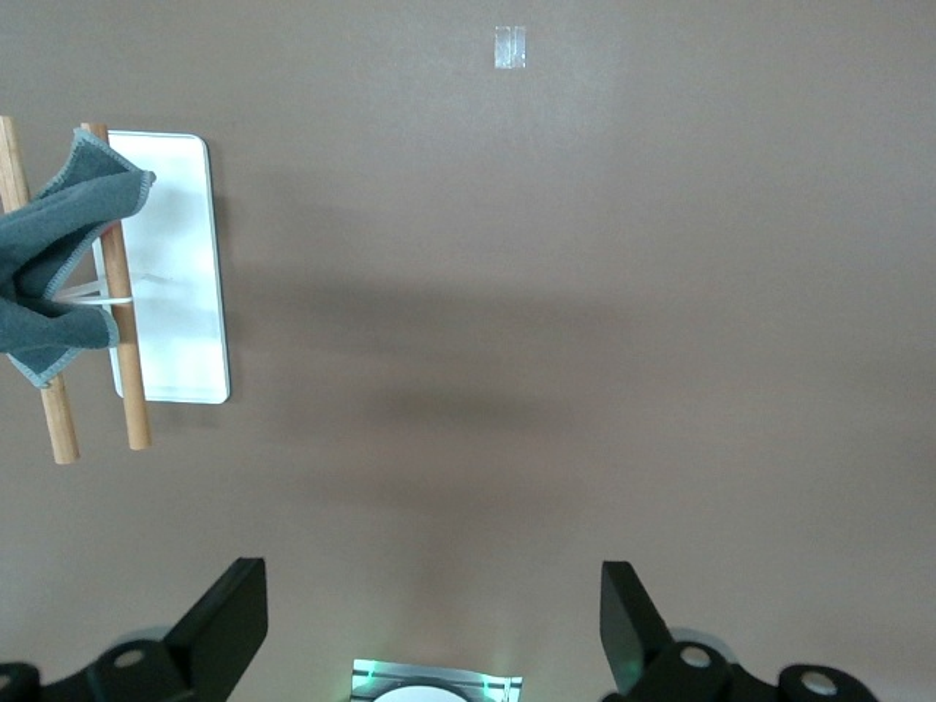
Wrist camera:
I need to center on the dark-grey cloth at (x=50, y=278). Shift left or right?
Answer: left
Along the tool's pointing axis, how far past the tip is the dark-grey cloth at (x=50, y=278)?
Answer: 8.4 inches or so.
